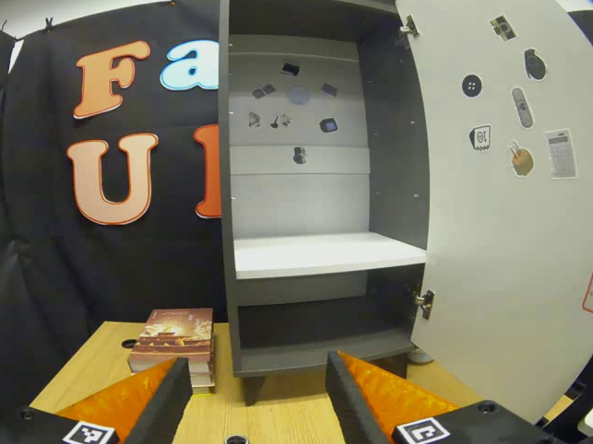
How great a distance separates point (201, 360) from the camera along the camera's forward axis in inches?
19.34

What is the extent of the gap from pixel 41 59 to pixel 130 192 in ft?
2.610

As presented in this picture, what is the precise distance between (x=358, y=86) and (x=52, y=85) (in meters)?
1.062

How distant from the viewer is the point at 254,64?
686 mm

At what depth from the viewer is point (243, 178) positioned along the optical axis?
2.319 feet

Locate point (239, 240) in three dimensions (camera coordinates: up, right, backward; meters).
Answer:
(-0.050, -0.132, -0.672)

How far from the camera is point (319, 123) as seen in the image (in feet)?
2.426

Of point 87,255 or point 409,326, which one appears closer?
point 409,326

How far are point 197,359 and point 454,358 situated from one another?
0.471 metres

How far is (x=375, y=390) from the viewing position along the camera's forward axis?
10.4 cm

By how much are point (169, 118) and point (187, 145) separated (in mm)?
124

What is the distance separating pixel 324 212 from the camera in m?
0.762

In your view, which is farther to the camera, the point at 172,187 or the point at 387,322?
the point at 172,187

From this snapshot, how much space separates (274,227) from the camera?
0.740 m

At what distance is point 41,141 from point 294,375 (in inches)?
45.44

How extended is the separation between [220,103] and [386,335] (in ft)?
1.878

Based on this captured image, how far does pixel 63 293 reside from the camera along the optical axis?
2.575ft

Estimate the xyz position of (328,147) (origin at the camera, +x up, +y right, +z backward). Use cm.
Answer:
(21.9, 8.8, -74.6)

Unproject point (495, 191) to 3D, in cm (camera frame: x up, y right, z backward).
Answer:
(5.1, 29.3, -35.6)

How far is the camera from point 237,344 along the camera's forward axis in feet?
1.433

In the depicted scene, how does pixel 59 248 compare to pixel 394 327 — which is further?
pixel 59 248
